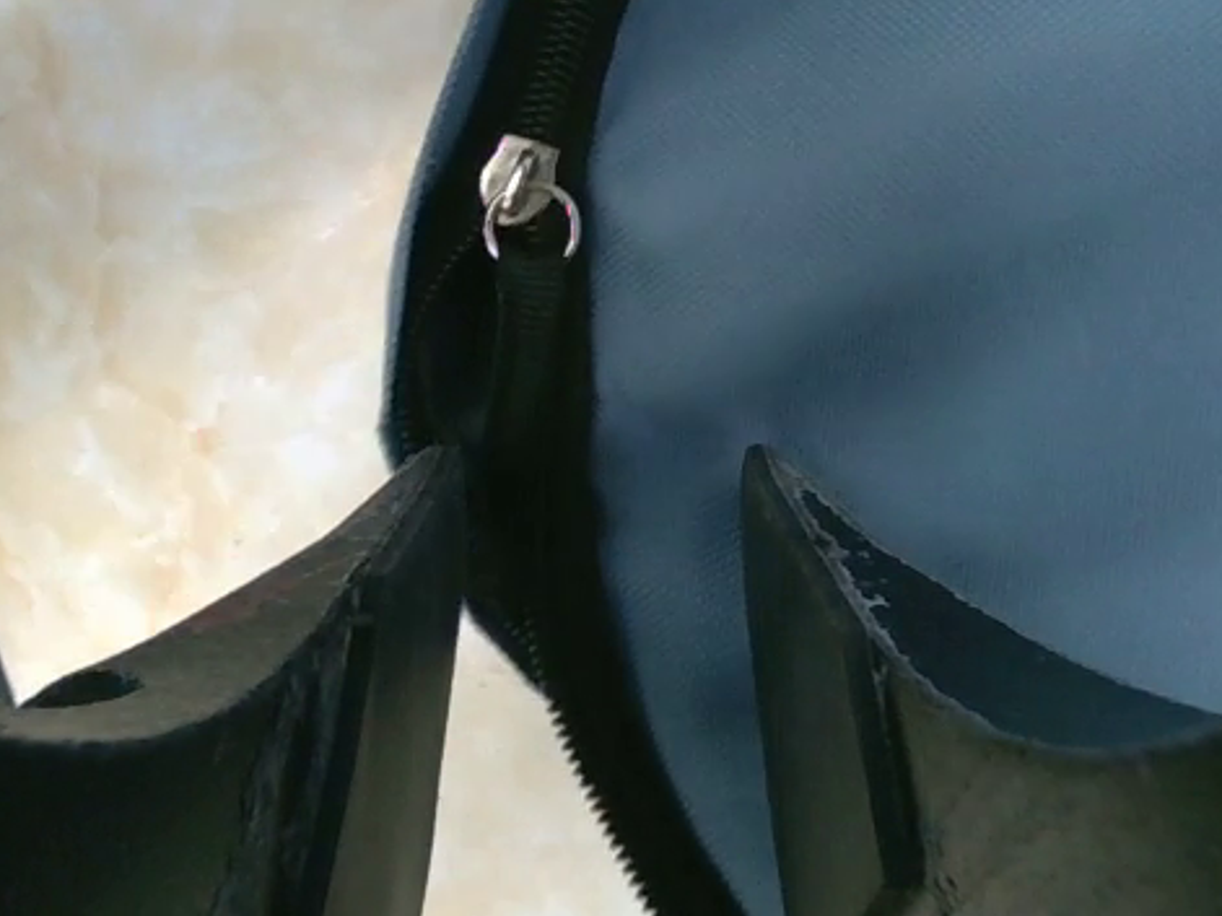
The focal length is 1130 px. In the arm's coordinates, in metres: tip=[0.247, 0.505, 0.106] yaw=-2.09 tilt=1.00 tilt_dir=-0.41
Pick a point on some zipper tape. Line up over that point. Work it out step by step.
Zipper tape: pixel (533, 434)
Spot straight below the gripper: (616, 465)
Offset right in the image ≈ -0.010 m
Offset up in the image ≈ 0.003 m
Image right, in the arm's axes = (cos(yaw), sin(yaw)) = (cos(-2.09), sin(-2.09)) = (-0.496, -0.868)
Image up, in the arm's axes = (-sin(yaw), cos(yaw)) = (0.868, -0.496)
Move = offset right × image right + offset up × image up = -0.010 × (-0.496, -0.868) + 0.003 × (0.868, -0.496) = (0.008, 0.007) m
Goal = tip + move = (0.247, 0.505) + (0.008, 0.007) = (0.255, 0.512) m
Length of the move = √(0.008² + 0.007²) = 0.011 m
Already lined up (within 0.02 m)? 0.011 < 0.02, so yes
